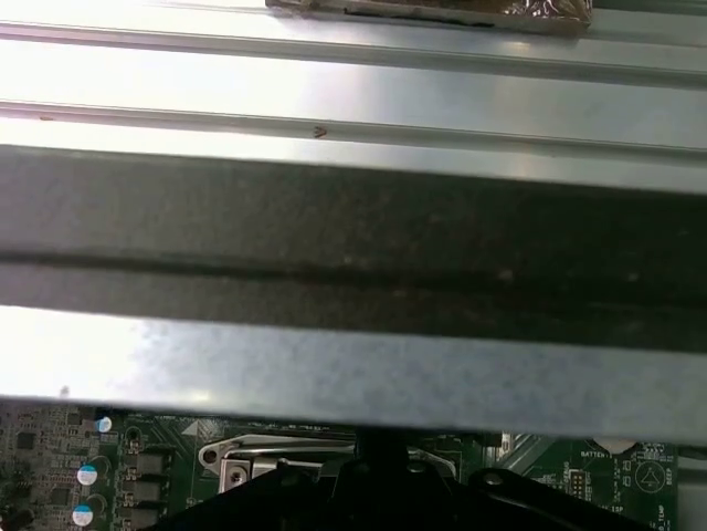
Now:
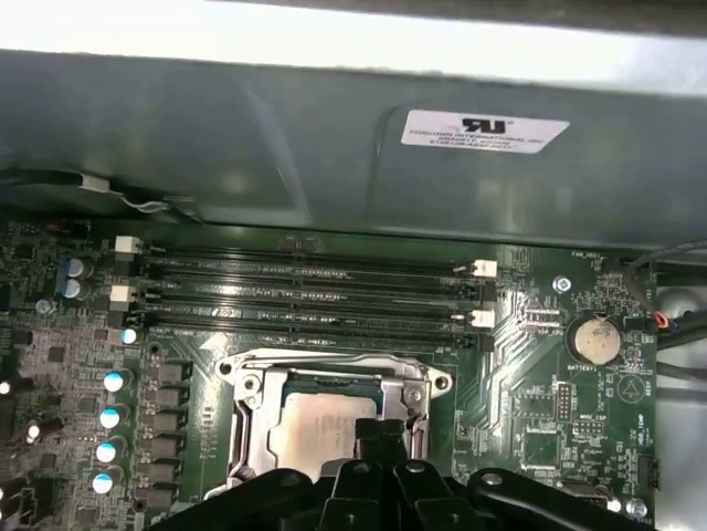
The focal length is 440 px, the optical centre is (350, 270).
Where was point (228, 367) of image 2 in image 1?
[212, 455]
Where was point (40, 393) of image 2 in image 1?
[8, 482]
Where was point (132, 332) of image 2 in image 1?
[107, 421]
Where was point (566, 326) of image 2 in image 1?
hidden
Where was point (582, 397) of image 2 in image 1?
[597, 487]
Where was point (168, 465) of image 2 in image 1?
out of view
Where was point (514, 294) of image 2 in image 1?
hidden
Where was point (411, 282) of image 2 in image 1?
hidden
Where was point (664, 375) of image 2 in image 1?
[685, 456]
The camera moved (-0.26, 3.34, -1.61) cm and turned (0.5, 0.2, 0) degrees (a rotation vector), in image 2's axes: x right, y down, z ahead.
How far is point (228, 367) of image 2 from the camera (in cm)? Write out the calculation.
Match in image 1: (212, 455)
Lens distortion: small
Without the rotation = (212, 455) rotated by (-0.5, -0.2, 0) degrees = (210, 460)
Parallax in y = 460 - 367 = 93 px
Pixels from centre = 460 - 270 = 190 px
Depth = (focal length · move down - pixels from centre · move ahead) / parallax = (440 · 3.34 - 190 · (-1.61)) / 93 = (1469.6 - (-305.9)) / 93 = 1775.5 / 93 = 19.1 cm
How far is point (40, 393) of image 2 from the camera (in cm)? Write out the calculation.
Match in image 1: (8, 482)
Lens distortion: small
Without the rotation = (8, 482) rotated by (-0.5, -0.2, 0) degrees = (4, 487)
Parallax in y = 487 - 393 = 94 px
Pixels from centre = 487 - 270 = 217 px
Depth = (focal length · move down - pixels from centre · move ahead) / parallax = (440 · 3.34 - 217 · (-1.61)) / 94 = (1469.6 - (-349.37)) / 94 = 1818.97 / 94 = 19.4 cm
